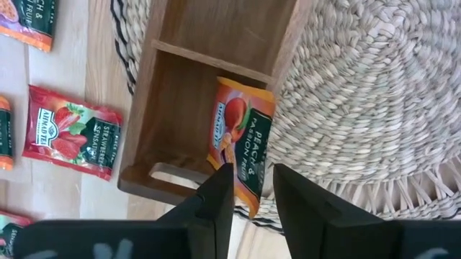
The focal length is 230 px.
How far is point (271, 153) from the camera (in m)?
0.196
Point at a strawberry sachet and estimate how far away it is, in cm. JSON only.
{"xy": [73, 135], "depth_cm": 19.2}
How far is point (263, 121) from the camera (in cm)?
11.3
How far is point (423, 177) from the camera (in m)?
0.199
